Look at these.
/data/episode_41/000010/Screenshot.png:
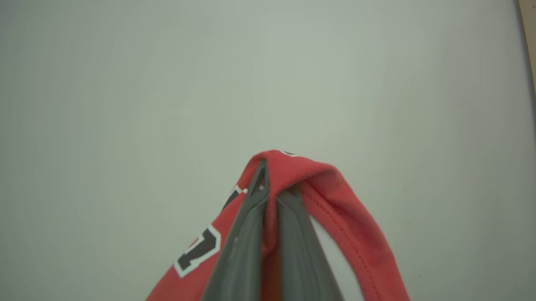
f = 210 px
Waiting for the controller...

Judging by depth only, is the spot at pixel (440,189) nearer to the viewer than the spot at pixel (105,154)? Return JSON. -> {"value": false}
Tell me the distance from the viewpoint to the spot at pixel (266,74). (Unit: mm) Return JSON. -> {"value_mm": 503}
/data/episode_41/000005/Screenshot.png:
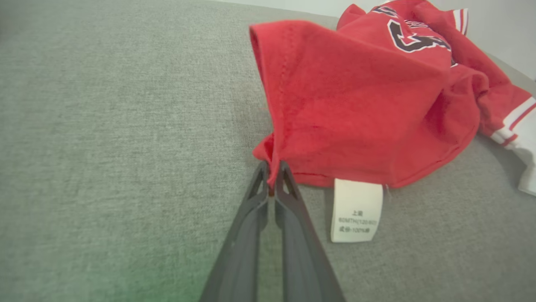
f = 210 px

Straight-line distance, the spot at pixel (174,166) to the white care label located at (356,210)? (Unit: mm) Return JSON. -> {"value_mm": 101}
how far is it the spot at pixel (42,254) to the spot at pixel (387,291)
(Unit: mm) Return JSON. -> {"value_mm": 161}
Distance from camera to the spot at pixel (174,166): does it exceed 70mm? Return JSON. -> {"value": true}
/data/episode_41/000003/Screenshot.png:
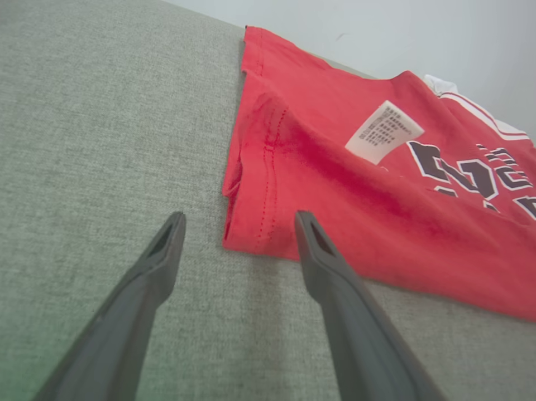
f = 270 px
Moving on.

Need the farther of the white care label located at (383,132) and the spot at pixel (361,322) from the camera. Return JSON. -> {"value": "white care label located at (383,132)"}
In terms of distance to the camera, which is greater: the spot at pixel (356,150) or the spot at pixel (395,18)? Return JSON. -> {"value": "spot at pixel (395,18)"}
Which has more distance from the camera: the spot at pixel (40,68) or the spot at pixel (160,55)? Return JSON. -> {"value": "spot at pixel (160,55)"}
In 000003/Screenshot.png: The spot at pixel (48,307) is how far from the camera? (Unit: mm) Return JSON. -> {"value_mm": 78}
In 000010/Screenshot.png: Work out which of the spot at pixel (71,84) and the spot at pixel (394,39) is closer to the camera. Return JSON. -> {"value": "spot at pixel (71,84)"}
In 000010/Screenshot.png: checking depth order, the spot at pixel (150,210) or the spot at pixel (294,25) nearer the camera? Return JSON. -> {"value": "spot at pixel (150,210)"}
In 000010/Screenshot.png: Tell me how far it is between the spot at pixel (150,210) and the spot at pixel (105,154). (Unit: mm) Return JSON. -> {"value_mm": 147}
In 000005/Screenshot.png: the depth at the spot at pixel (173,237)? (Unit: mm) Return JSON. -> {"value_mm": 93}
